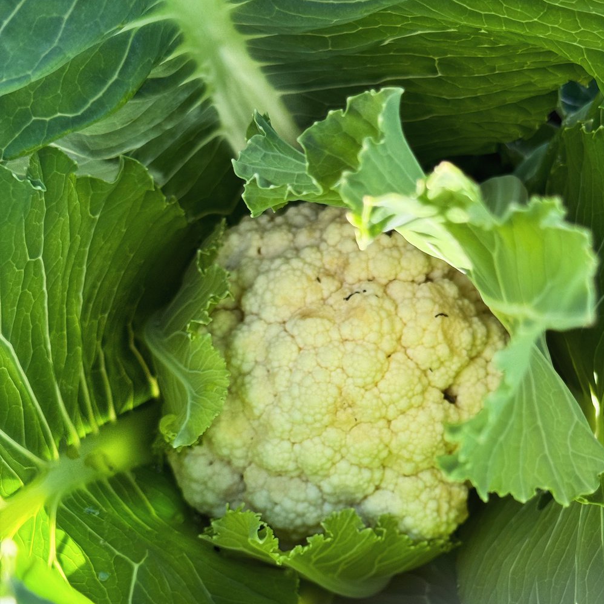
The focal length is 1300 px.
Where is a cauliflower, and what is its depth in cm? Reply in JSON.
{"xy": [338, 379], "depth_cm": 62.3}
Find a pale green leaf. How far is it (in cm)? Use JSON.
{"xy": [331, 551], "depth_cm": 59.8}
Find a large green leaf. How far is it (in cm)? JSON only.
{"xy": [490, 256], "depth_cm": 48.1}
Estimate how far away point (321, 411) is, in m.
0.62
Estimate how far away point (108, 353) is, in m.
0.65
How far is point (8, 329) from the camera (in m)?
0.57
